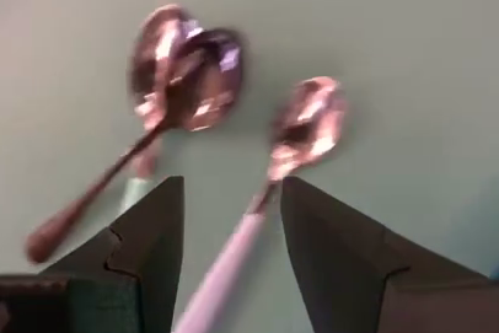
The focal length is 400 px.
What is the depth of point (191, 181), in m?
0.207
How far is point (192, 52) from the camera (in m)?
0.194
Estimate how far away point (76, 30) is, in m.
0.223
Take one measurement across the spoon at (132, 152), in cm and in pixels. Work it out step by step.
True span ≈ 16.9 cm
Edge pixels: (34, 260), (238, 38)
Span in pixels = √((238 - 34)² + (260 - 38)²) = 301 px
